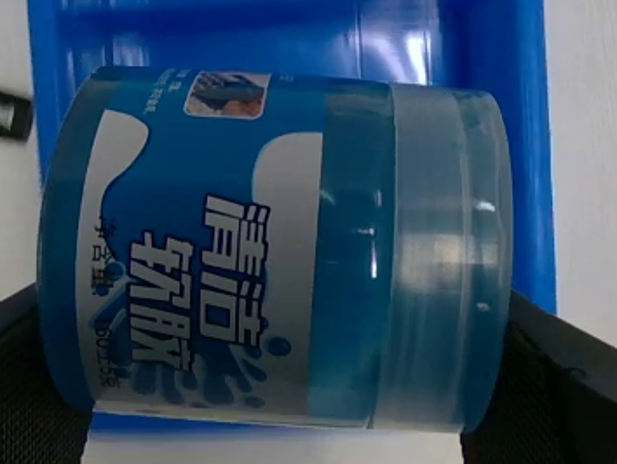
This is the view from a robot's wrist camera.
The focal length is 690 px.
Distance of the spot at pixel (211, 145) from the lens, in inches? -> 3.6
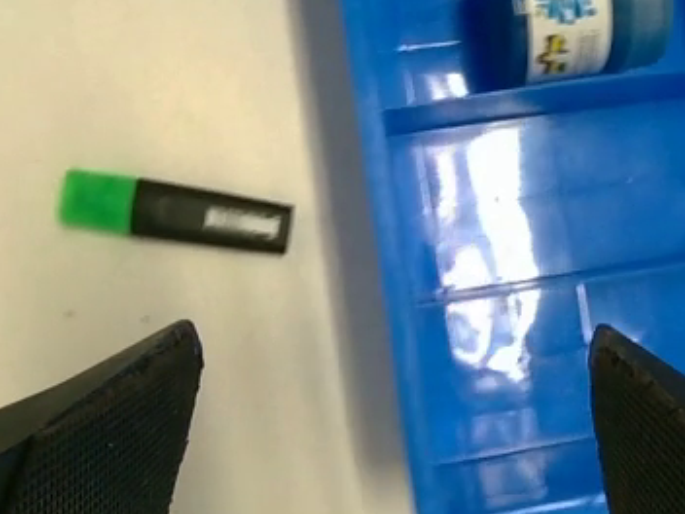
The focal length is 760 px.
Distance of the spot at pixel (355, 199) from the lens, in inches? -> 14.8
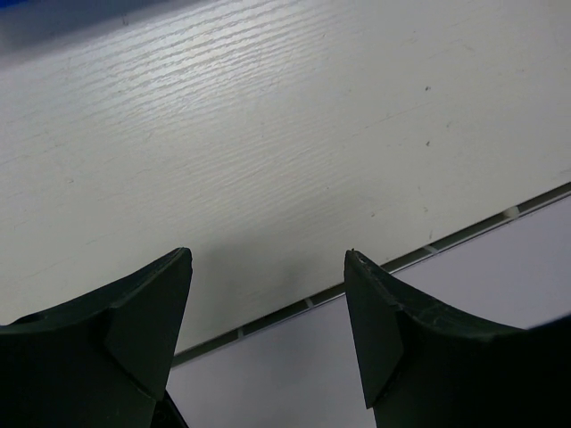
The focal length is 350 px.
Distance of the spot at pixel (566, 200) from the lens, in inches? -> 9.9
